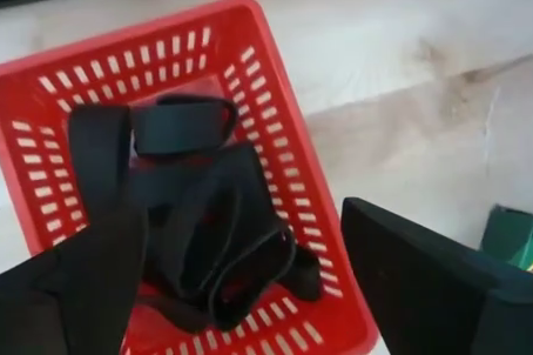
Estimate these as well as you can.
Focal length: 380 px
In the photo, does the red basket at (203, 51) appear to the left of the hand?

yes

As seen by the hand camera, should the hand move up or down to line up on the red basket? Answer in a sentence.

For the fingers to point right at the red basket, the wrist-cam view says move up.

How far to go forward till I'm level with the red basket, in millimetres? Answer in a sentence.

Along the tool axis, the red basket sits beyond the tool tip by 89 mm.

